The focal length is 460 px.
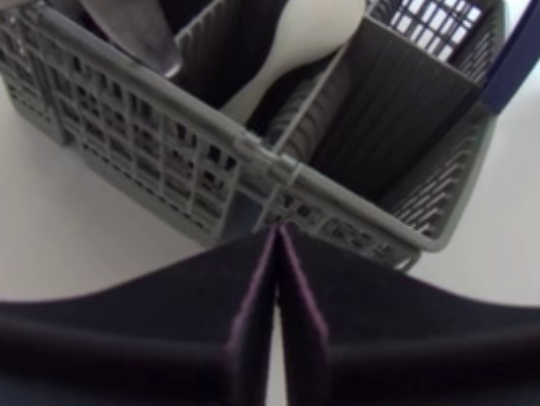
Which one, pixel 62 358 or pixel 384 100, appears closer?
pixel 62 358

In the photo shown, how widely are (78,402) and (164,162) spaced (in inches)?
5.82

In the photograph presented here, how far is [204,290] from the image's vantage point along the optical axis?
6.6 cm

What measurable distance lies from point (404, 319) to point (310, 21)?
0.440 feet

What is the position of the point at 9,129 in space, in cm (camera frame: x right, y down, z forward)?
(-15.3, -3.7, 23.8)

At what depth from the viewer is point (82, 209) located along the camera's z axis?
0.761 feet

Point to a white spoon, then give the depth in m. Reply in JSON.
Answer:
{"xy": [306, 25], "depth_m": 0.161}

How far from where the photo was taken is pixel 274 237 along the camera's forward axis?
0.10m

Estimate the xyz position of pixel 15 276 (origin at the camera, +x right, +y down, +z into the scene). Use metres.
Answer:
(-0.128, 0.043, 0.209)

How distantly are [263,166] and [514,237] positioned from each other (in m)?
0.22

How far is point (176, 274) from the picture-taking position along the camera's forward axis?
7.1cm

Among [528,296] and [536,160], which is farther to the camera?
[536,160]

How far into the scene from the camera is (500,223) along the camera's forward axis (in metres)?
0.28

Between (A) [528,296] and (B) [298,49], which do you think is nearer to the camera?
(B) [298,49]

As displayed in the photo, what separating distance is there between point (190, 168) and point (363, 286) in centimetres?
12.0

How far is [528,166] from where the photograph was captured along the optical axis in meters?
0.31

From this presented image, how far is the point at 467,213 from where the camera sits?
28.2 centimetres

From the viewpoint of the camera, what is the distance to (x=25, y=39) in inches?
6.45
